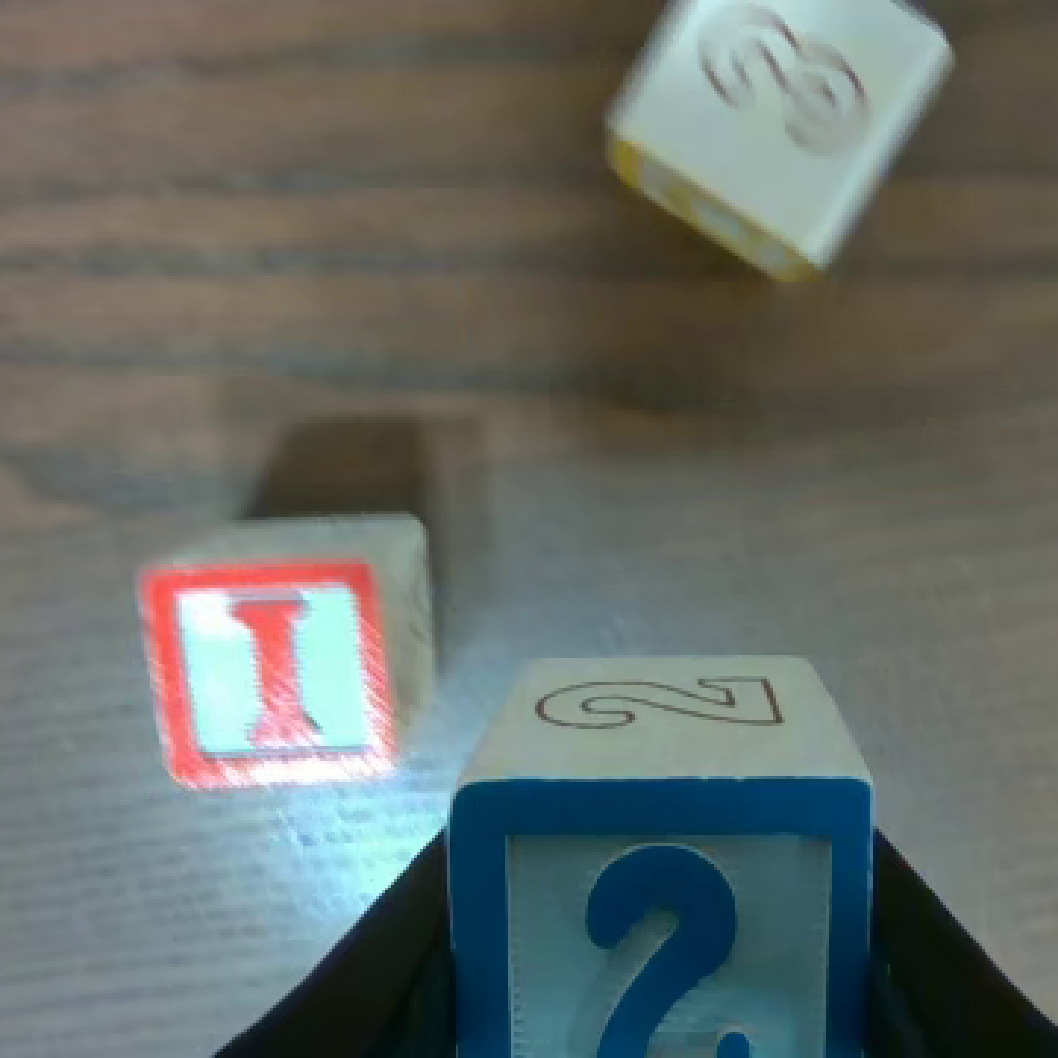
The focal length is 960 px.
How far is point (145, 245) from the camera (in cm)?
13.9
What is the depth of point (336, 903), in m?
0.160
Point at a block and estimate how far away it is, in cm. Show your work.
Location: (659, 821)
Endpoints: (451, 858), (871, 858)
Size in pixels = 871 - 451 = 420 px
Physical size ≈ 3.2 cm
Distance = focal length × physical size / size in pixels = 960 × 3.2 / 420 = 7.3 cm
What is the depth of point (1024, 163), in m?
0.141
